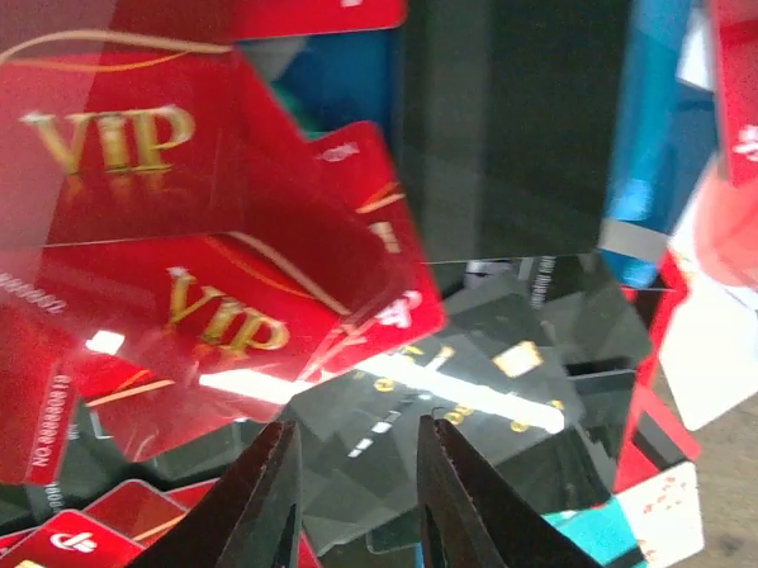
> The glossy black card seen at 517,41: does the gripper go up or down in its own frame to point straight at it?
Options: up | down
up
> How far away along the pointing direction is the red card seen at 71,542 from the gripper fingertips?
1.6 cm
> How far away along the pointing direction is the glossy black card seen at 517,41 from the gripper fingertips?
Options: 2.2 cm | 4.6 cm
4.6 cm
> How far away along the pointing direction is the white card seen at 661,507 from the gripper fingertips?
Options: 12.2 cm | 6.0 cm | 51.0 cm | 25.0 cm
6.0 cm
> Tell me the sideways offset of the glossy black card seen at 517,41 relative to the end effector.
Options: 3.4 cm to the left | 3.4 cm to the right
3.4 cm to the right
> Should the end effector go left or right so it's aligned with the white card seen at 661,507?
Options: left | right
right
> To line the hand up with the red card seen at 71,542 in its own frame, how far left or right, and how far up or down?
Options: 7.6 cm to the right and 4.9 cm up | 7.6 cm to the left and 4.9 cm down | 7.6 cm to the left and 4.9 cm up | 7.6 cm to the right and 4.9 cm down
7.6 cm to the left and 4.9 cm down
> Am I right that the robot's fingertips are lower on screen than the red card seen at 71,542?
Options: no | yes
no
